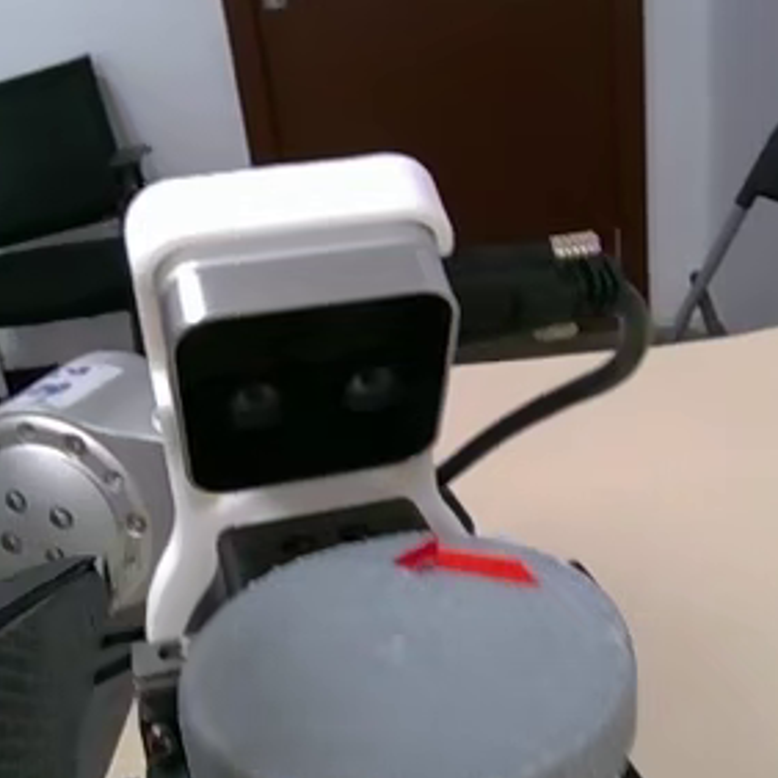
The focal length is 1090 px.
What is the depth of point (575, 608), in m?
0.113
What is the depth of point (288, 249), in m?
0.157
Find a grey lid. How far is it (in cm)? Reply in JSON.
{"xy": [390, 721], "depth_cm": 9.9}
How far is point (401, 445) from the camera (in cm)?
18.2
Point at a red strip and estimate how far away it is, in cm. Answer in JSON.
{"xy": [431, 555], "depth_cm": 12.6}
